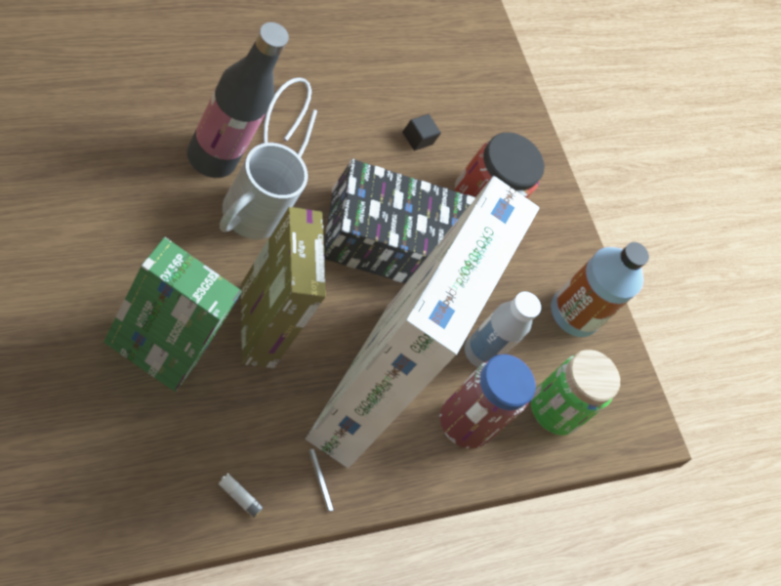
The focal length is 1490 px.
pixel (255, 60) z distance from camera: 1.54 m
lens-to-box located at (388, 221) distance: 1.67 m
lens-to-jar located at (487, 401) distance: 1.57 m
